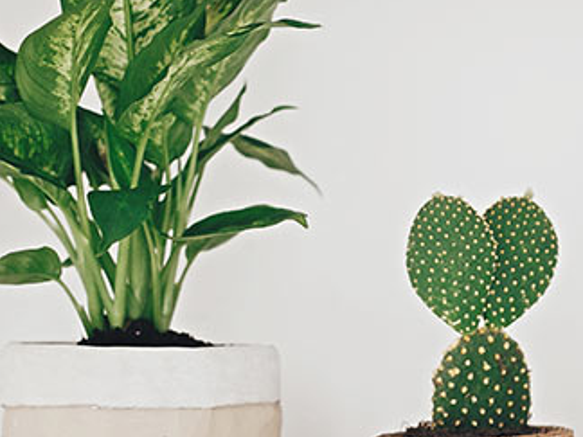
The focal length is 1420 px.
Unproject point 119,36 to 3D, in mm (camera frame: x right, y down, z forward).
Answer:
(-110, -116, 924)

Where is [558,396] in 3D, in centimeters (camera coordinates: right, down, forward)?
(22, 14, 114)

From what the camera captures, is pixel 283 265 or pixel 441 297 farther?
pixel 283 265

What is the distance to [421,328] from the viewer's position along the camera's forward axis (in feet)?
3.76

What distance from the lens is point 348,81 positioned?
1.16 meters

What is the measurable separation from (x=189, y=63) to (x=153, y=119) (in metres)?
0.05

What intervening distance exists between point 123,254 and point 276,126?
0.26 m

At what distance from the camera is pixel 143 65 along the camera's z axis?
888 mm

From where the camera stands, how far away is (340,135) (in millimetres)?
1157

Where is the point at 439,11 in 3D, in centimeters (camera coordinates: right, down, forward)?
(12, -17, 116)

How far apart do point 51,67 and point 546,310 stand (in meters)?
0.47

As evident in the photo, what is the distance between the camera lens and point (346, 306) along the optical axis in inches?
45.2

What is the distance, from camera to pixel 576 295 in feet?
3.76

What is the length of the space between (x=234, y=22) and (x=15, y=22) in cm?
33

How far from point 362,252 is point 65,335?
9.7 inches

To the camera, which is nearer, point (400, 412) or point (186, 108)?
point (186, 108)

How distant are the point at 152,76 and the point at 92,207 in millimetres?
97

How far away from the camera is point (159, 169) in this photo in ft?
3.11

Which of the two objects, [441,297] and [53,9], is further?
[53,9]

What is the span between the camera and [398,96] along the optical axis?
1.16 m

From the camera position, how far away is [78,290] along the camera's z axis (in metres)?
1.15
